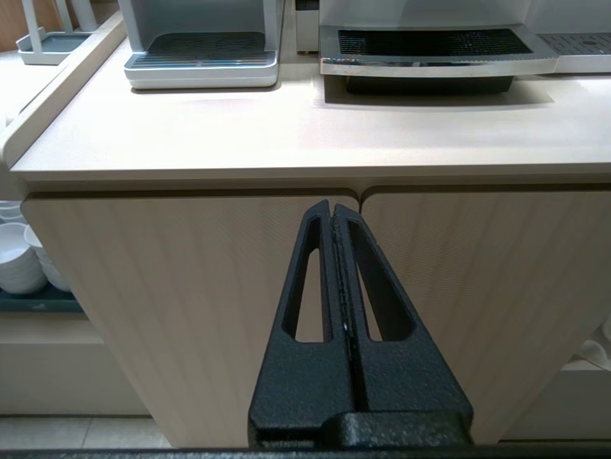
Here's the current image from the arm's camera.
[request] Which has more distance from the camera: the cabinet doors located at <193, 306> or the surface at <32, 162>?
[A] the cabinet doors located at <193, 306>
[B] the surface at <32, 162>
[reply] A
[request] How far does the surface at <195, 169> lie from the point of view of this shot?
[A] 930 mm
[B] 446 mm
[reply] B
[request] how far behind the surface at <552, 146>, depth-wise, is the surface at <44, 336>?
[A] 387 mm
[B] 226 mm
[reply] A
[request] Could you tell me how far apart the cabinet doors located at <193, 306> and the surface at <552, 146> really are?
[A] 512 mm
[B] 357 mm
[reply] A
[request] Which has more distance from the camera: the surface at <194, 64> or the surface at <93, 224>?
[A] the surface at <194, 64>
[B] the surface at <93, 224>
[reply] A
